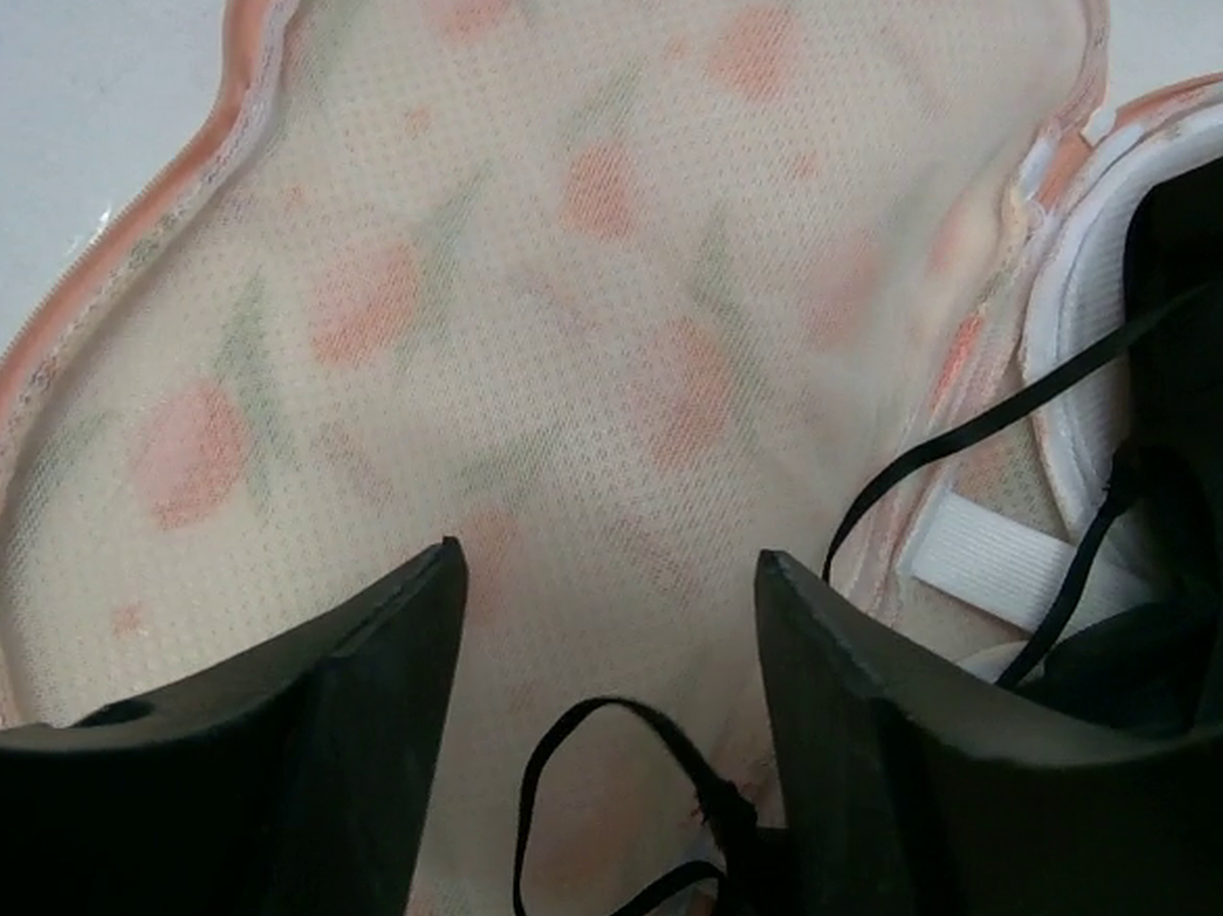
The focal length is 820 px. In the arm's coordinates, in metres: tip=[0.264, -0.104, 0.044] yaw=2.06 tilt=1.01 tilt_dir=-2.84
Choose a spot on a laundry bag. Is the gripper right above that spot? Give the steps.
Laundry bag: at (574, 268)
Going straight down, the gripper lands at: (600, 563)
Offset right in the picture ≈ -0.005 m
Offset up in the picture ≈ 0.058 m
Picture right, in the arm's axes = (cos(yaw), sin(yaw)) = (cos(2.06), sin(2.06)) = (-0.470, 0.883)
Picture up, in the arm's axes = (-sin(yaw), cos(yaw)) = (-0.883, -0.470)
Move = offset right × picture right + offset up × picture up = -0.005 × (-0.470, 0.883) + 0.058 × (-0.883, -0.470) = (-0.049, -0.032) m
New position = tip + move = (0.264, -0.104) + (-0.049, -0.032) = (0.215, -0.136) m
Length of the move = √((-0.049)² + (-0.032)²) = 0.059 m
Lined up (within 0.02 m)? 0.059 ≥ 0.02, so no
